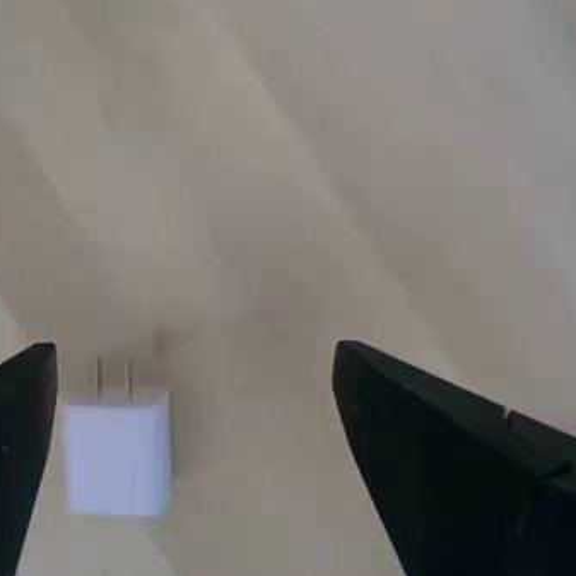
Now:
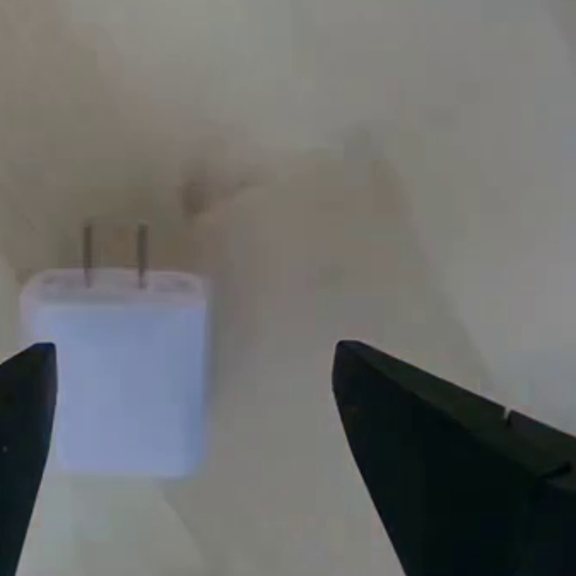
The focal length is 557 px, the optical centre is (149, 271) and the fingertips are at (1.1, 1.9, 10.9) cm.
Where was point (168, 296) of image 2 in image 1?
[147, 401]
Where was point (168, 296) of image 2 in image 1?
[147, 401]
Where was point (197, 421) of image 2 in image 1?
[168, 481]
